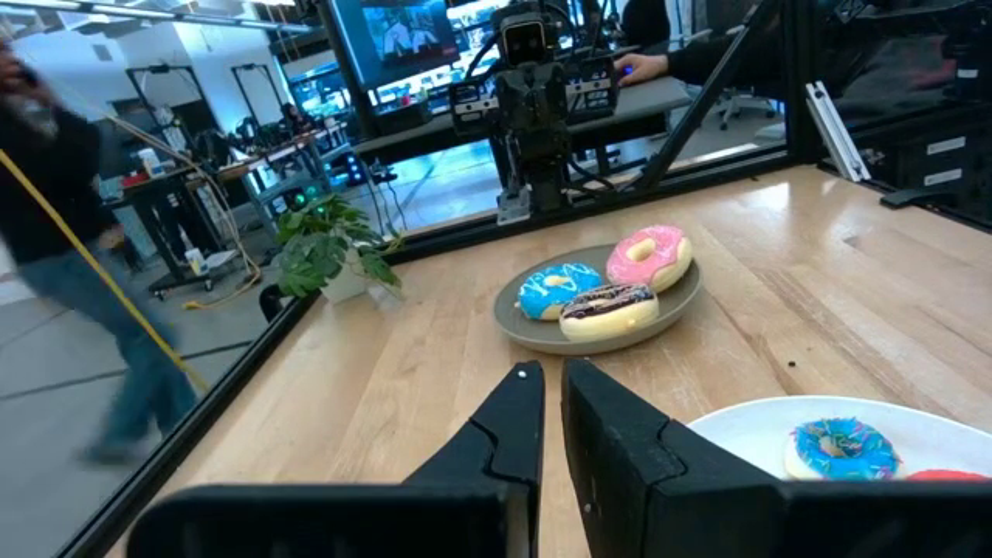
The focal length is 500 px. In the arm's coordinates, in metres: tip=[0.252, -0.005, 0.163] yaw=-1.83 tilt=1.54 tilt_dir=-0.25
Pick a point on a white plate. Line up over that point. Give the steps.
White plate: at (938, 444)
Where the gripper would land: below the image
Error right in the image ≈ 0.166 m
Error up in the image ≈ 0.098 m
Image right, in the arm's axes = (cos(yaw), sin(yaw)) = (cos(-1.83), sin(-1.83)) = (-0.256, -0.967)
Image up, in the arm's axes = (-sin(yaw), cos(yaw)) = (0.967, -0.256)
Move = error right × image right + error up × image up = 0.166 × (-0.256, -0.967) + 0.098 × (0.967, -0.256) = (0.052, -0.186) m
Goal = tip + move = (0.252, -0.005) + (0.052, -0.186) = (0.304, -0.191) m
Distance to move = √(0.052² + (-0.186)²) = 0.193 m
Lined up before the move (within 0.02 m)? 0.193 ≥ 0.02, so no
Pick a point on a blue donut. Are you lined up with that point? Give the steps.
Blue donut: at (566, 279)
Where the gripper would land: below the image
Error right in the image ≈ 0.019 m
Error up in the image ≈ 0.347 m
Image right, in the arm's axes = (cos(yaw), sin(yaw)) = (cos(-1.83), sin(-1.83)) = (-0.256, -0.967)
Image up, in the arm's axes = (-sin(yaw), cos(yaw)) = (0.967, -0.256)
Move = error right × image right + error up × image up = 0.019 × (-0.256, -0.967) + 0.347 × (0.967, -0.256) = (0.331, -0.107) m
Goal = tip + move = (0.252, -0.005) + (0.331, -0.107) = (0.583, -0.112) m
Distance to move = √(0.331² + (-0.107)²) = 0.348 m
Lined up (within 0.02 m)? 0.348 ≥ 0.02, so no
